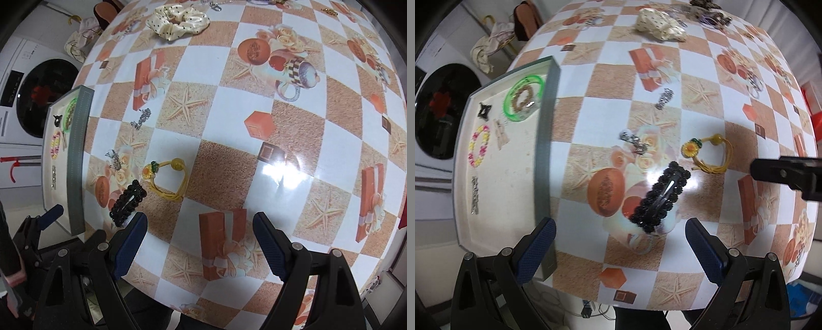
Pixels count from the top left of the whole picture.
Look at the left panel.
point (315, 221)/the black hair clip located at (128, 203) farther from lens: the black hair clip located at (128, 203)
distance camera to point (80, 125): 219 millimetres
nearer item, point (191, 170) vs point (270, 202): point (270, 202)
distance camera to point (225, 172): 161 millimetres
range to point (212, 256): 167 millimetres
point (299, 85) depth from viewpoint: 131 millimetres
